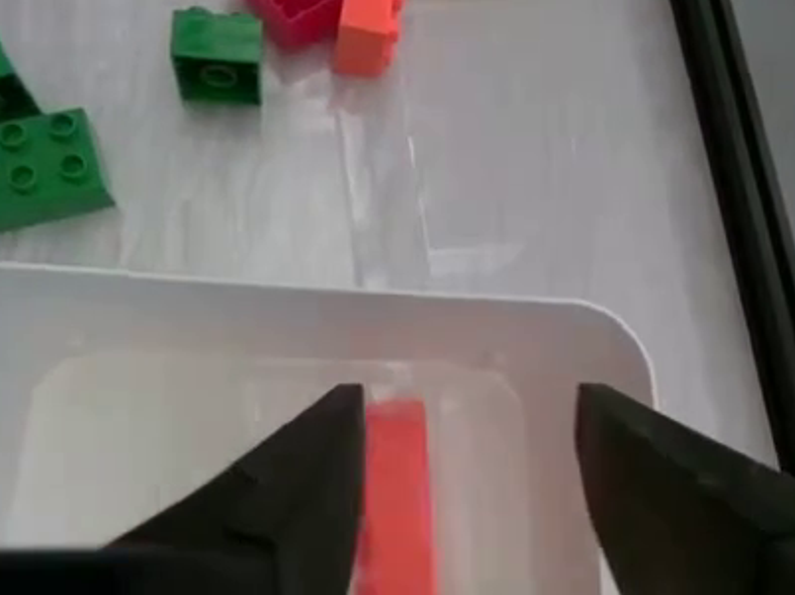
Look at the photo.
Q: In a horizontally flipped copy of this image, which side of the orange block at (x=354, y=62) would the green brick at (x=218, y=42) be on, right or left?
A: Right
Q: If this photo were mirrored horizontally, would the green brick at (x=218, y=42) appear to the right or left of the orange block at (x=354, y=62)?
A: Right
